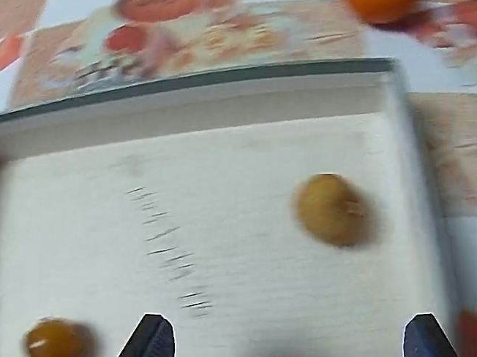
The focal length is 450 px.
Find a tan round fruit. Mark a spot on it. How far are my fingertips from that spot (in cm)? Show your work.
Where the fingertips would meet: at (287, 322), depth ≈ 13.1 cm
Tan round fruit: at (330, 209), depth ≈ 16.2 cm
Forward = object depth − fingertip depth = 16.2 − 13.1 = 3.1 cm
Right of the fingertips ≈ 1.5 cm
Down from the fingertips ≈ -3.3 cm
Distance = √(forward² + right² + down²) = √(3.1² + 1.5² + (-3.3)²) = 4.8 cm
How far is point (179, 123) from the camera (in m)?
0.193
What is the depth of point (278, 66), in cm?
17.1
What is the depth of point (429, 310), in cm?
14.7
